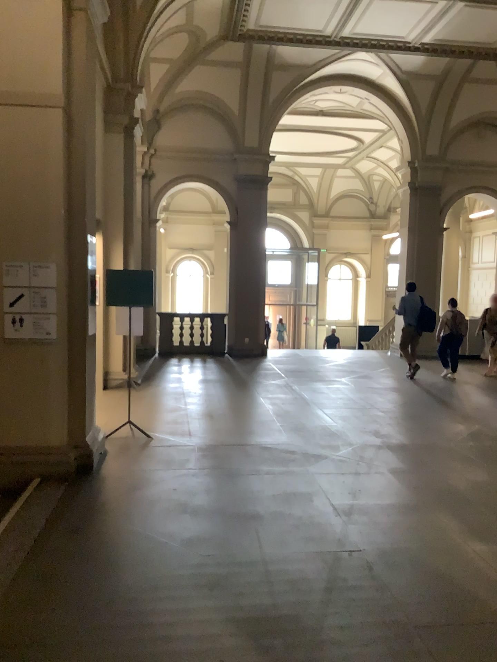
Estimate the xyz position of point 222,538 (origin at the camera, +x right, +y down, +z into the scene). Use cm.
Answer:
(-16, 139, 361)

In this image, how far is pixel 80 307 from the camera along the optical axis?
484cm

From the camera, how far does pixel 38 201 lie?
4.62 m

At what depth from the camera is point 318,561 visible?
3.34 meters

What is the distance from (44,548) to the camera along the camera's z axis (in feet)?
11.3

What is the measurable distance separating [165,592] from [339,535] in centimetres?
129

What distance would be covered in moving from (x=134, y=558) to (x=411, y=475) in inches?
104

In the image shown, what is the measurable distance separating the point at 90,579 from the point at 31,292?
251cm

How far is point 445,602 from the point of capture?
2.94 metres

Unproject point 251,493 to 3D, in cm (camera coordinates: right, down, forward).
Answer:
(3, 135, 438)

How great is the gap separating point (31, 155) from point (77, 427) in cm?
235

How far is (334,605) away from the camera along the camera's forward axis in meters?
2.88

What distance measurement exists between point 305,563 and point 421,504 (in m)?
1.39

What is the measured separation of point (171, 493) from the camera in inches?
171

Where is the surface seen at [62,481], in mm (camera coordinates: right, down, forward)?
(-1531, 1300, 4578)

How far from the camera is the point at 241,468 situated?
16.4ft

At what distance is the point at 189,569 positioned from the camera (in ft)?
10.5
